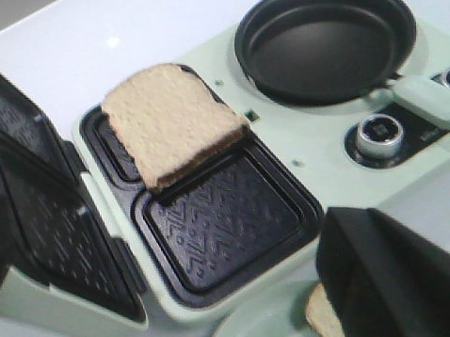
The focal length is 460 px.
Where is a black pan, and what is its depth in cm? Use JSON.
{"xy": [326, 41], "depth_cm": 47.2}
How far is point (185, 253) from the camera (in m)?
0.371
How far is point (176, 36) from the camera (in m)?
0.622
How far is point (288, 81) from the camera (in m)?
0.450
